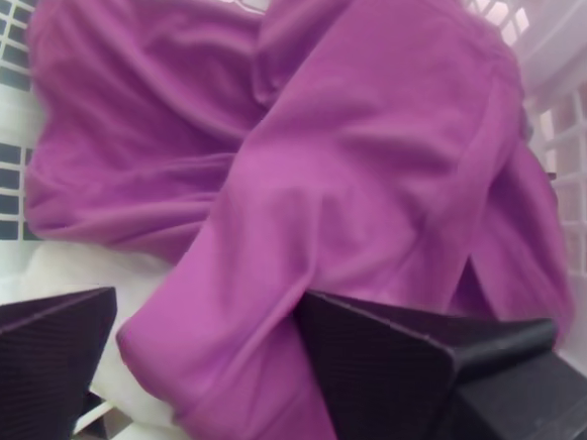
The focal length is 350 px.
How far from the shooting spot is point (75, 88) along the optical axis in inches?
6.38

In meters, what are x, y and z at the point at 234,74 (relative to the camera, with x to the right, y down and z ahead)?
(-0.027, -0.073, 0.161)

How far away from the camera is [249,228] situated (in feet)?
0.343

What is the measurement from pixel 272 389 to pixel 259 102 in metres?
0.126

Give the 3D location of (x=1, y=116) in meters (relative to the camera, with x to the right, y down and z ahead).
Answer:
(-0.213, -0.079, 0.184)

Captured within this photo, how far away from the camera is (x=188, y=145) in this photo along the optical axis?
0.169 m

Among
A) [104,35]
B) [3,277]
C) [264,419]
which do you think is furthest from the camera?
[3,277]

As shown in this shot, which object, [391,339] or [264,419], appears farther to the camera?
[264,419]

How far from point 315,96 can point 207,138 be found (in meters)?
0.072

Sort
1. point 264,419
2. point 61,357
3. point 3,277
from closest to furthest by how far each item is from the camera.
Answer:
point 61,357 < point 264,419 < point 3,277

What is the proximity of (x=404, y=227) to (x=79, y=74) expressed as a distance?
184 millimetres

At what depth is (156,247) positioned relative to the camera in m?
0.159

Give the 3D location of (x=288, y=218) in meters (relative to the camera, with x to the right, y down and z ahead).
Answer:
(-0.002, 0.000, 0.107)

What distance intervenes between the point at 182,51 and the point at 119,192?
0.081 metres

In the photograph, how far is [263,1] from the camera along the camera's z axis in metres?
0.159

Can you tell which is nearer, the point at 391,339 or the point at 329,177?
the point at 391,339

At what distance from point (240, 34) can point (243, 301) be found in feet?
0.426

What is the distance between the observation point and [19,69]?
0.193 metres

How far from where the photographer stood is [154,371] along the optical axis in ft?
0.292

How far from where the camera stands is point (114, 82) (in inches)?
6.21

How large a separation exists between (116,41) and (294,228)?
0.140m

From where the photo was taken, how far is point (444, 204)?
108 mm

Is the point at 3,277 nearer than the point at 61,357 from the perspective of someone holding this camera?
No
